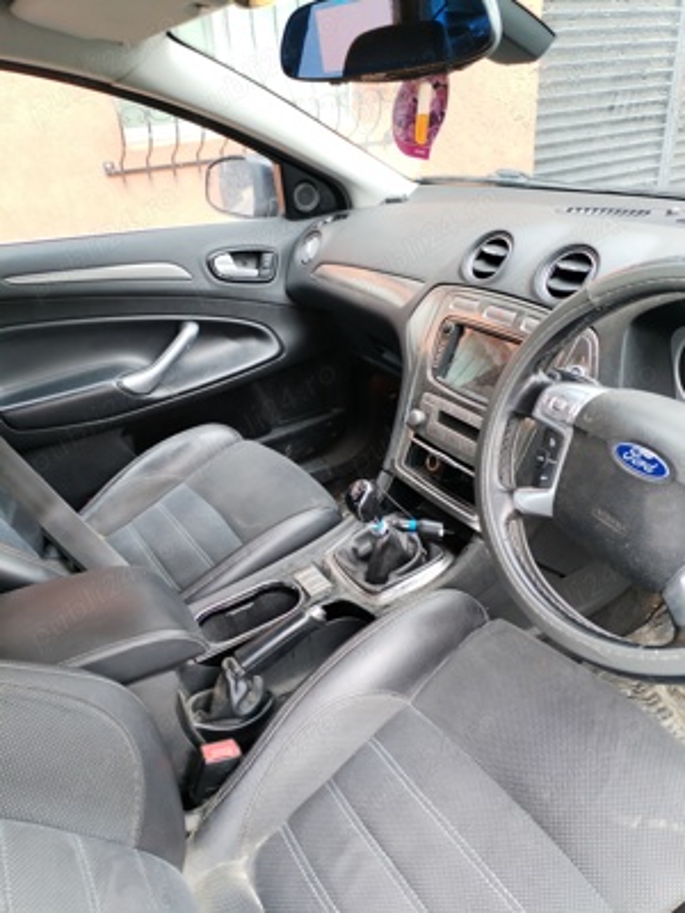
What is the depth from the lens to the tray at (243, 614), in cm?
97.2
